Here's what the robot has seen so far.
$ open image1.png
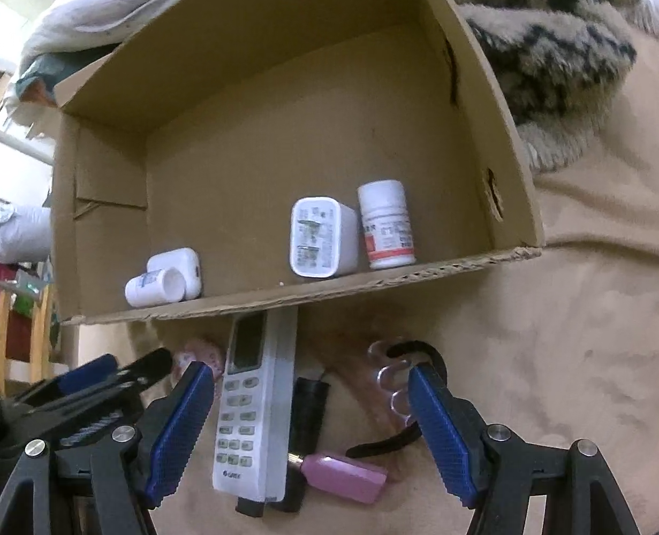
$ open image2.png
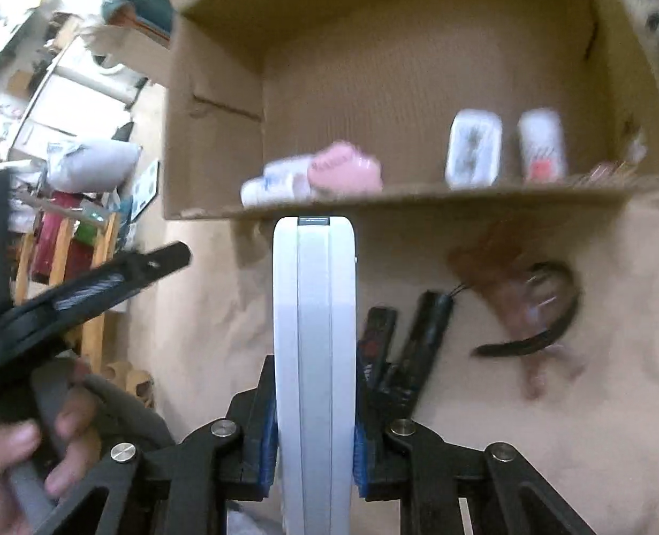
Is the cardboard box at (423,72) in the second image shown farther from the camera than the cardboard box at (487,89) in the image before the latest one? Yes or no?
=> yes
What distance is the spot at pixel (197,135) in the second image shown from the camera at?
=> 21.0 cm
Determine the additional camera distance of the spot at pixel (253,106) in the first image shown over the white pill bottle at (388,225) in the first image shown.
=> 6.1 cm
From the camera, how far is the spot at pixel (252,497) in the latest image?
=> 6.1 cm
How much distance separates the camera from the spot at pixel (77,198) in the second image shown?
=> 153.2 cm
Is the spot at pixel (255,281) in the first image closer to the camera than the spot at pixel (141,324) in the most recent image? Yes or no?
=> yes
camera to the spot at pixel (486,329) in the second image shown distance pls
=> 17.2 cm
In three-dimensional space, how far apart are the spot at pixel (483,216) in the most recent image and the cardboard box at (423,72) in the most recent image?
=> 11.6 cm
